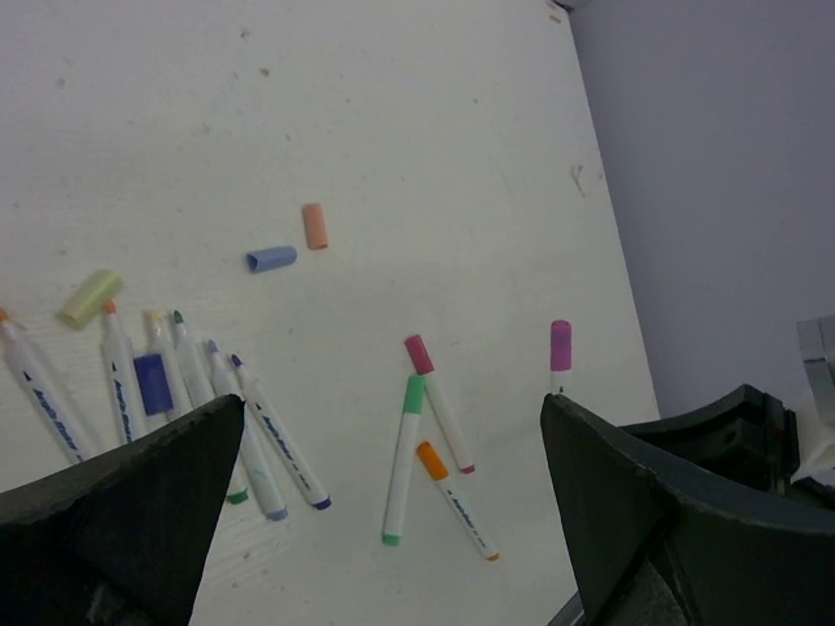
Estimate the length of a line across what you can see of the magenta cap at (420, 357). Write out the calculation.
True span ~ 3.1 cm
Edges: (411, 336), (426, 372)
Span in the image = sqrt((426 - 411)**2 + (372 - 336)**2) = 39 px
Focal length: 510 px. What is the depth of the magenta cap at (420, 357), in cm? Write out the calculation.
Depth = focal length * true span / span in the image = 510 * 3.1 / 39 = 40.5 cm
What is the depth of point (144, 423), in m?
0.255
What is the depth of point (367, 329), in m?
0.377
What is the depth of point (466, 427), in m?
0.436
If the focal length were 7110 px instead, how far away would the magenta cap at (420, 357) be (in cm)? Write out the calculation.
Depth = focal length * true span / span in the image = 7110 * 3.1 / 39 = 565.2 cm
